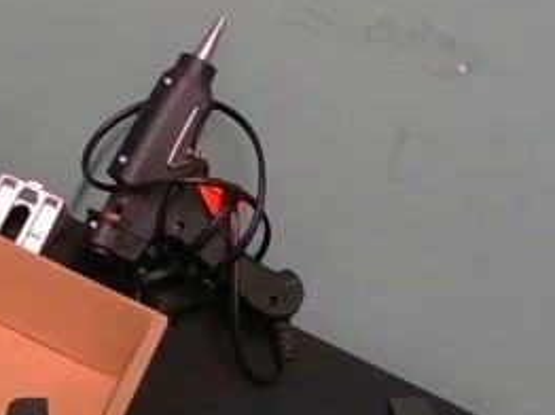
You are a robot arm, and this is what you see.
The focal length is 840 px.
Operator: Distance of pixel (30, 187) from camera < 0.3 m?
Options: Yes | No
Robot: No
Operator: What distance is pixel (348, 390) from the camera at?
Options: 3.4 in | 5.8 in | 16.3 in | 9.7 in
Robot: 16.3 in
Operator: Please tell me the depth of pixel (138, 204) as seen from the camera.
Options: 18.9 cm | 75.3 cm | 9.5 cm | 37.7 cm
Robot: 37.7 cm
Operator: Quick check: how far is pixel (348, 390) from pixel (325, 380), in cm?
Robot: 1.2 cm
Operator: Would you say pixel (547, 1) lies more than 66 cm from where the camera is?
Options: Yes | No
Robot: No
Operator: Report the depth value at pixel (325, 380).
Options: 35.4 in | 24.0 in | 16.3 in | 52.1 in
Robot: 16.3 in
